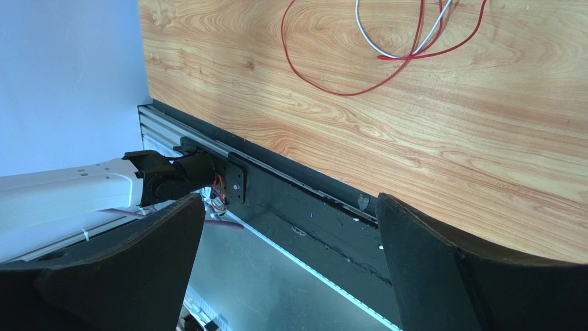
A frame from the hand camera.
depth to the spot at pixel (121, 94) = 689 millimetres
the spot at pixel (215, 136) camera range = 557 millimetres
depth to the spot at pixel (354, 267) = 389 millimetres
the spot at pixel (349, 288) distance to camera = 405 millimetres
